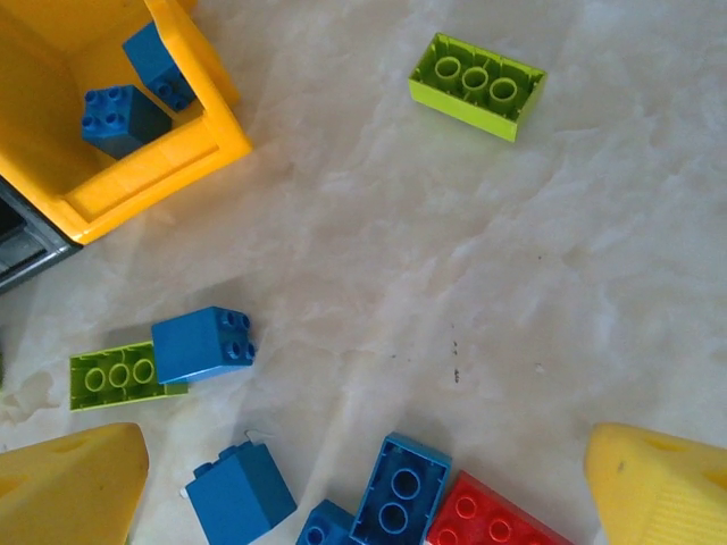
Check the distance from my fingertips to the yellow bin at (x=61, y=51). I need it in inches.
15
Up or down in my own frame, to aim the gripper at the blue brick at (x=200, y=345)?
down
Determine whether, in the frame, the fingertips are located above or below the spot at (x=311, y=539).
above
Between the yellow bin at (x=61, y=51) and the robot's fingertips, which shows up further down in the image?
the robot's fingertips
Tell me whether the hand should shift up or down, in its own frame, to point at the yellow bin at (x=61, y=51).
up
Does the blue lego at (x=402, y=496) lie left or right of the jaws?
right
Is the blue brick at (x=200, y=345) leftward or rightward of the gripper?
left
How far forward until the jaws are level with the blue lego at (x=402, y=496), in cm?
7
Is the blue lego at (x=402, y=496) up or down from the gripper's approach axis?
down
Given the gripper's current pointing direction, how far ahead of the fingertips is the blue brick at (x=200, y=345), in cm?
12
